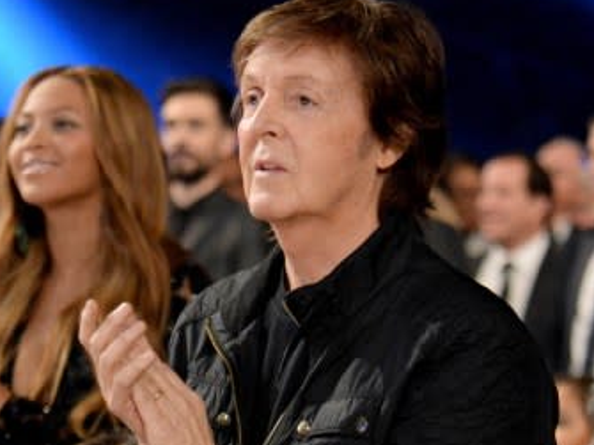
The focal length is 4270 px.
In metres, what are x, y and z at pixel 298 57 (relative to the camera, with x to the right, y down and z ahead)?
(0.00, -0.20, 5.20)

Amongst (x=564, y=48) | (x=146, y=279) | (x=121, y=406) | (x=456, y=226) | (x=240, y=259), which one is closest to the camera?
(x=121, y=406)

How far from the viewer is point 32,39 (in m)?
22.8

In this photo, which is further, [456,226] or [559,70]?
[559,70]

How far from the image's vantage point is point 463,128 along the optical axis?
2278 centimetres

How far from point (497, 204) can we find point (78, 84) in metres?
7.31

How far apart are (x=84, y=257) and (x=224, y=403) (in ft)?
9.68

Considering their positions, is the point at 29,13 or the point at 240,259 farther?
the point at 29,13

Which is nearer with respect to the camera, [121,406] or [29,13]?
[121,406]

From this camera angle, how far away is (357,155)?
17.2ft

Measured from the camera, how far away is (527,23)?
22490 mm

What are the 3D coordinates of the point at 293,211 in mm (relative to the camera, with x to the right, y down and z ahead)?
(-4, -13, 5196)

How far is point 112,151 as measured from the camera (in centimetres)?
825

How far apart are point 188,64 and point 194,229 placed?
10.8 meters

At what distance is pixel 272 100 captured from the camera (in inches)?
205

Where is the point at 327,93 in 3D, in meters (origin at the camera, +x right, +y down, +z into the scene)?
(0.04, -0.16, 5.19)

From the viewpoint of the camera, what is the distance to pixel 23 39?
22.7 metres

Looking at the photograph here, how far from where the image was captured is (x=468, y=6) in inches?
893

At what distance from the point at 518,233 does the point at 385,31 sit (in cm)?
1027

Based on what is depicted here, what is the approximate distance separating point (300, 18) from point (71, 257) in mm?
3027

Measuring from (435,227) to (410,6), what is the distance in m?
7.57

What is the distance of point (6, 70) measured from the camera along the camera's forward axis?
73.6 feet

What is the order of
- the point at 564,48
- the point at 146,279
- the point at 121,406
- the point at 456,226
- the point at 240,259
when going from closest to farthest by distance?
the point at 121,406 < the point at 146,279 < the point at 240,259 < the point at 456,226 < the point at 564,48
